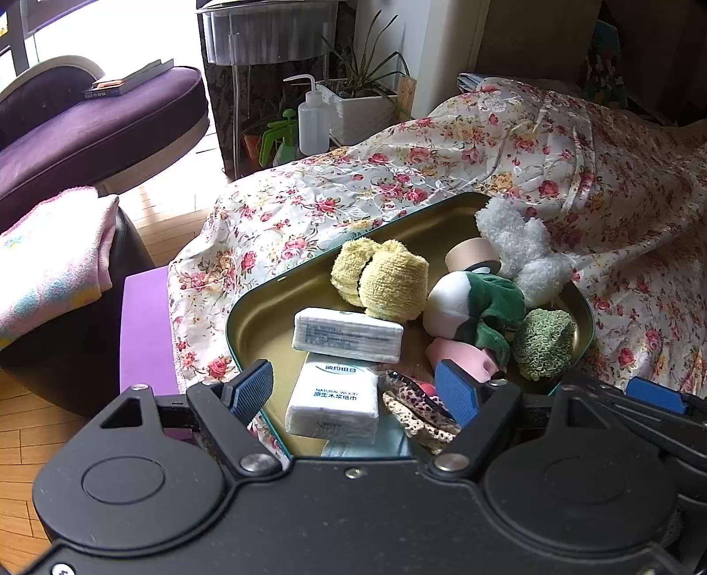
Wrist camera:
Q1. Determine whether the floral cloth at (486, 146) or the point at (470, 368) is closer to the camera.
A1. point at (470, 368)

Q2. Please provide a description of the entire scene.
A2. A tray holding white packages, soft plush-like items and other small objects rests on a floral cloth, with a black gripper in the foreground. A purple upholstered seat with a book on it stands to the left on a wooden floor. A potted plant and spray bottles are visible in the background.

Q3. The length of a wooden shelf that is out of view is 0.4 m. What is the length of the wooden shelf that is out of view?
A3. The length of the wooden shelf is 0.4 m.

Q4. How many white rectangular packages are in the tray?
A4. There are two white rectangular packages in the tray.

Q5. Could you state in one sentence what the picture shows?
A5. The picture shows a black gripper in front of a tray of assorted household items placed on a floral cloth in a sunlit room.

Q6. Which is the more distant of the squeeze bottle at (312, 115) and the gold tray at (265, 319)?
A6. squeeze bottle

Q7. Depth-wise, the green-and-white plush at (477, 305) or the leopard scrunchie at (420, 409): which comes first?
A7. leopard scrunchie

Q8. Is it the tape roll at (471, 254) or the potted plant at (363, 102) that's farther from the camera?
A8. potted plant

